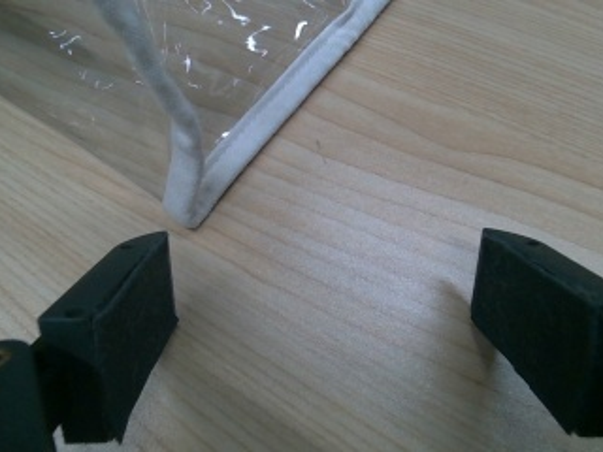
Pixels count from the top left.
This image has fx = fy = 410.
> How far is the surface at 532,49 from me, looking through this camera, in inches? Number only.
6.1
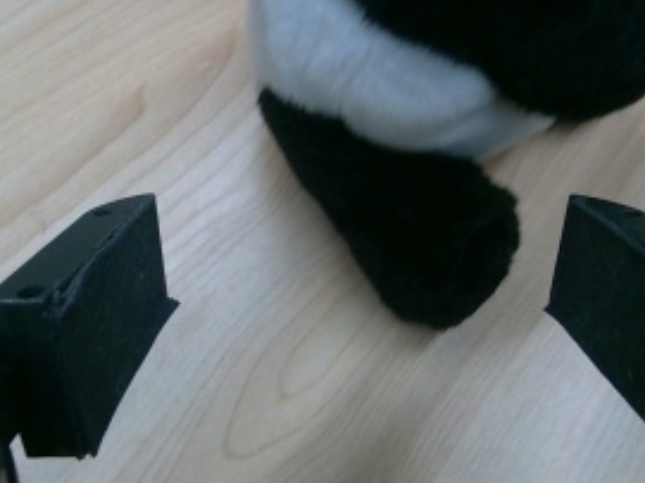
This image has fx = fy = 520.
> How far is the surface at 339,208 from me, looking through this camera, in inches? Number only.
6.1
